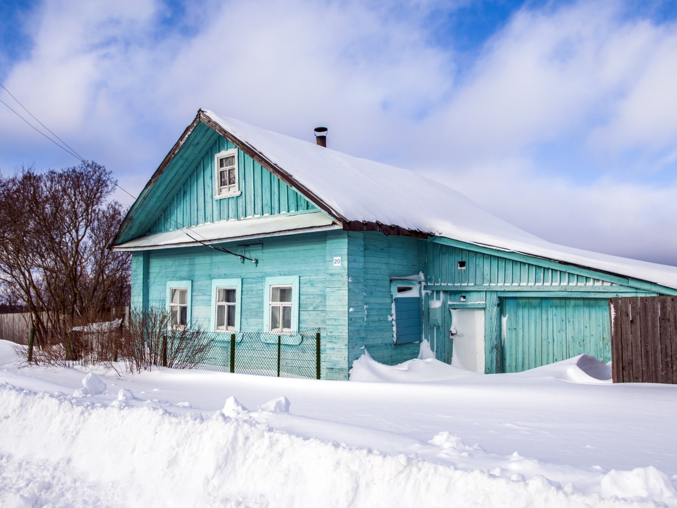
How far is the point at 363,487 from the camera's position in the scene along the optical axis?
4103 millimetres

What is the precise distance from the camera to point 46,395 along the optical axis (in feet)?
23.7

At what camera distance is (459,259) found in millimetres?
12992

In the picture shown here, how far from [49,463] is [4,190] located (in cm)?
2639

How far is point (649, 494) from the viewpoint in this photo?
3.29 metres

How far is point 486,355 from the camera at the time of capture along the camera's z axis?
1249cm

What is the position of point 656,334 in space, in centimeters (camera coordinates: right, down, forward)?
(483, 121, 829)

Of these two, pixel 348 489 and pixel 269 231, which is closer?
pixel 348 489

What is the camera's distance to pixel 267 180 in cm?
1372

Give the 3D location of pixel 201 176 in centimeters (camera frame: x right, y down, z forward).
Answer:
(-381, -216, 1539)

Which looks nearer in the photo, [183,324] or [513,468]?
[513,468]

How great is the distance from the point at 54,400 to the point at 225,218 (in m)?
8.29

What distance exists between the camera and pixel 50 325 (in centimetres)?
2169

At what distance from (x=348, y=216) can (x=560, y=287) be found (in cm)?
459

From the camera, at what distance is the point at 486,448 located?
4.75 metres

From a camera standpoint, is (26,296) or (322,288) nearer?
(322,288)

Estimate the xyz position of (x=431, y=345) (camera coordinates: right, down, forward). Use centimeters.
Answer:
(227, 222, 1335)

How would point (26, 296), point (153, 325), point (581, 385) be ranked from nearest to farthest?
point (581, 385) → point (153, 325) → point (26, 296)

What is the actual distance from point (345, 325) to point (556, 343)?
4.54 meters

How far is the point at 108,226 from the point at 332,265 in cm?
1643

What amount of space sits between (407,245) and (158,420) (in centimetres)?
858

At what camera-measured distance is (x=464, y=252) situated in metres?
12.9

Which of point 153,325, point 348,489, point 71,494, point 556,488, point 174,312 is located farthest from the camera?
point 174,312
